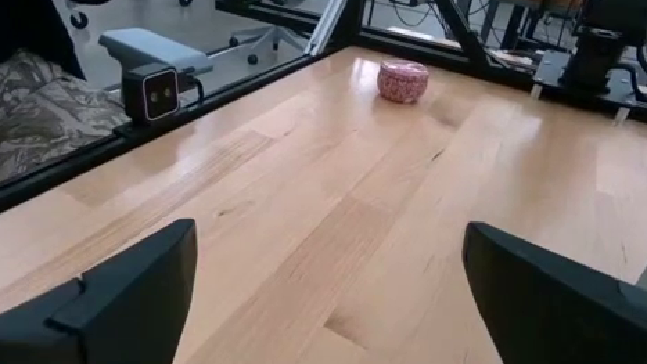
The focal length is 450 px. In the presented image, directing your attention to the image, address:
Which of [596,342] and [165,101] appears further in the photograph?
[165,101]

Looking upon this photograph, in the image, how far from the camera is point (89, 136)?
0.398 meters

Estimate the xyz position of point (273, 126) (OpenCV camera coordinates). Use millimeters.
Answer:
(-53, -58, 468)

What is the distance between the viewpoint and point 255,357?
23.6cm

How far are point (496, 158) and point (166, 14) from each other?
3.075 m

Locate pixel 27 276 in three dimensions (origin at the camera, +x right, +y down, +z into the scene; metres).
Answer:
(-0.177, 0.056, 0.258)

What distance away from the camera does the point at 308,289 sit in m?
0.282

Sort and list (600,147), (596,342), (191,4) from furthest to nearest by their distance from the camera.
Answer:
(191,4) → (600,147) → (596,342)

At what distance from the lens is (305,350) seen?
0.805ft

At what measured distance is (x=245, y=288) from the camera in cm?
27.6

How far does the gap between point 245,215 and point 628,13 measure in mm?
537

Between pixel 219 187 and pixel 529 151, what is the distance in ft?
1.087

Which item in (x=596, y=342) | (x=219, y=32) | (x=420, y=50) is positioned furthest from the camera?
(x=219, y=32)

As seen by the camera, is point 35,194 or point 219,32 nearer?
point 35,194

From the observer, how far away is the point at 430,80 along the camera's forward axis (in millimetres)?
644

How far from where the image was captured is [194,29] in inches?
111.10

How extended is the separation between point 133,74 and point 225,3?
0.519 m

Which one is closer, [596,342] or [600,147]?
[596,342]

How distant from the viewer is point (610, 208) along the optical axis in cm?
41.6

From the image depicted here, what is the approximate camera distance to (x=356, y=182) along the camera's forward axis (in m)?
0.396

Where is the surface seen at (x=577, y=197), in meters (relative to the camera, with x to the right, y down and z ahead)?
(0.230, 0.013, 0.425)

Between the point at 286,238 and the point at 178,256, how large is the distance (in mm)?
231

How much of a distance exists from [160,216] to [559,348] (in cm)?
29.0
